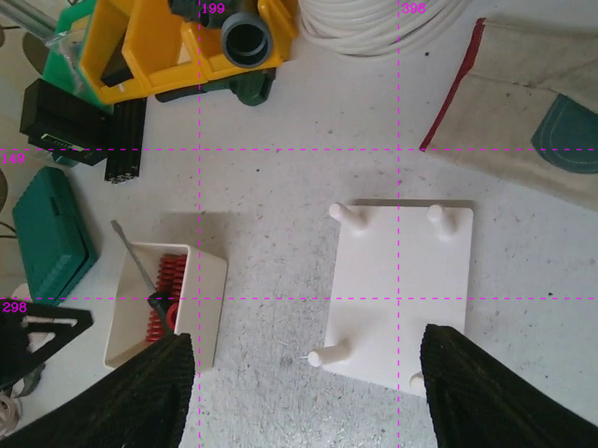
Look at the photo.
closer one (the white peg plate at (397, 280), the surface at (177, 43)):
the white peg plate at (397, 280)
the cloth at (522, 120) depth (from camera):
30.5 cm
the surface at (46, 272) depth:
55.0 cm
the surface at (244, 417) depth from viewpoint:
38.6 cm
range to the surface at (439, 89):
35.9 cm
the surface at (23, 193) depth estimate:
64.8 cm
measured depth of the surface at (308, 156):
41.8 cm
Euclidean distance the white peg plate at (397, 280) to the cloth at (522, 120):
17.3 cm
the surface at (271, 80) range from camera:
46.7 cm
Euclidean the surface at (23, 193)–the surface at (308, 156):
55.7 cm
